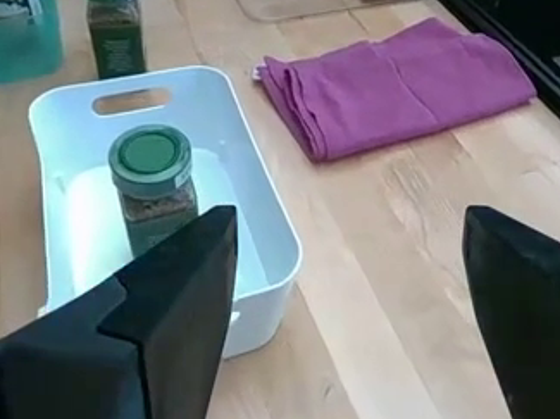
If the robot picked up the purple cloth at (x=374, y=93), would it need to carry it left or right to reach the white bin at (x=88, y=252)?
left

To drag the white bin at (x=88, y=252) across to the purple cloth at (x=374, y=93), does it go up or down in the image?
up

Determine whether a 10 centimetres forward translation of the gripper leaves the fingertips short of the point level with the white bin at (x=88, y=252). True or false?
true

